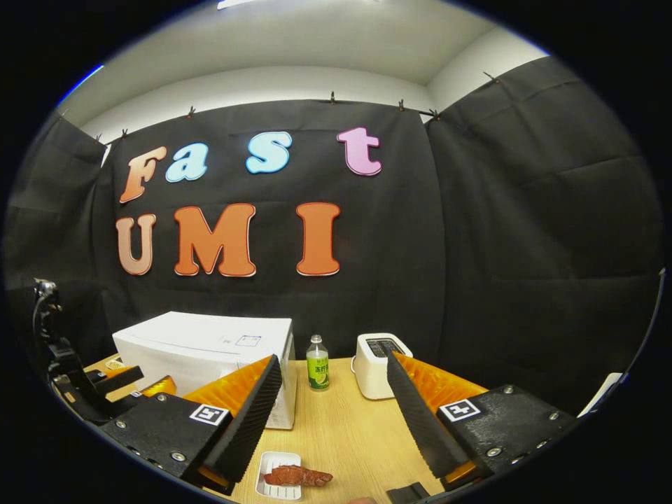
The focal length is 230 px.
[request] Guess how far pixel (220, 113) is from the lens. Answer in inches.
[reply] 31.2 inches
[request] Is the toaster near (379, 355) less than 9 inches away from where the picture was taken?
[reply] no
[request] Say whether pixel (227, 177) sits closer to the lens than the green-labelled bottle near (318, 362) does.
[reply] no
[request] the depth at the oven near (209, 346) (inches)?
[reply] 13.9 inches
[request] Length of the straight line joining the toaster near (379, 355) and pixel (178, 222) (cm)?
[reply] 90.1 centimeters
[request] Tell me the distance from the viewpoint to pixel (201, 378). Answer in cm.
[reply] 30.7 centimeters
